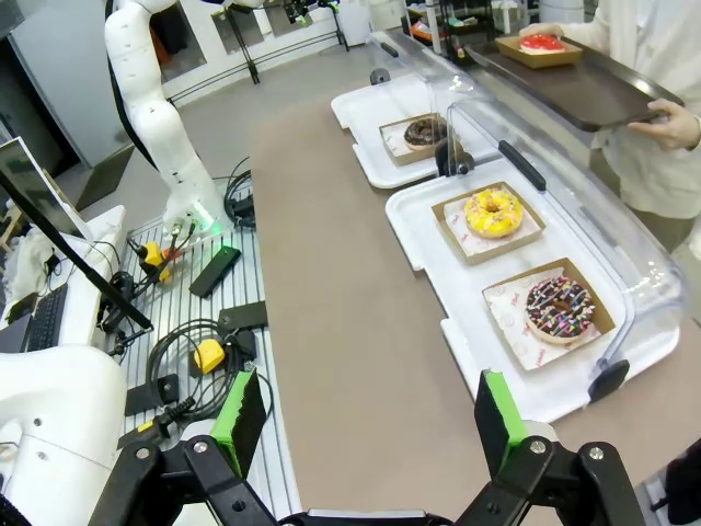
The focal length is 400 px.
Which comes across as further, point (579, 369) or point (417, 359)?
point (417, 359)

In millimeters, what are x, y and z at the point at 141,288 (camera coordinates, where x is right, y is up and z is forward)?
(-552, -43, 948)

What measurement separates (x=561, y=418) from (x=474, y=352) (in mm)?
142

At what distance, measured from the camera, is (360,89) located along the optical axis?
1.012 meters

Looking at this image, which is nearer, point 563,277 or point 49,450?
point 49,450

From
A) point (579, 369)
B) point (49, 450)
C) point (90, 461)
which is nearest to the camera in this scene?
point (49, 450)

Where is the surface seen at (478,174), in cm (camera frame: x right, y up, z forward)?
(23.1, 17.8, 68.6)

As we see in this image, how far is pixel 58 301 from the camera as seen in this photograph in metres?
0.933

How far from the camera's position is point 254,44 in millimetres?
3504

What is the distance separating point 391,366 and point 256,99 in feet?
11.015

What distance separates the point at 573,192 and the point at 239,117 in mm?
3207

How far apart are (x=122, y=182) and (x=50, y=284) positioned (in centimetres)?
258.2

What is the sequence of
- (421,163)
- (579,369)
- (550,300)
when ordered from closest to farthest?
(579,369), (550,300), (421,163)

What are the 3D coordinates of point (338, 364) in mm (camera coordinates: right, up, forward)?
(-17, -128, 542)

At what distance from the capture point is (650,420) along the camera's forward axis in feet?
1.210

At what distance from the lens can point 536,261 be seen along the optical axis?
0.555 meters

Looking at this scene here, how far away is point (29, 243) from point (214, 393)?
3.047 ft

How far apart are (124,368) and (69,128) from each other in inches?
150.74

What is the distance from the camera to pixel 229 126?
305.0cm

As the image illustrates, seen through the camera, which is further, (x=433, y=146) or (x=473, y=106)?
(x=433, y=146)

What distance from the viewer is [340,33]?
353.0 centimetres

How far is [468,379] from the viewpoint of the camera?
45.7 cm

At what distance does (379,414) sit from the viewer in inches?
18.98
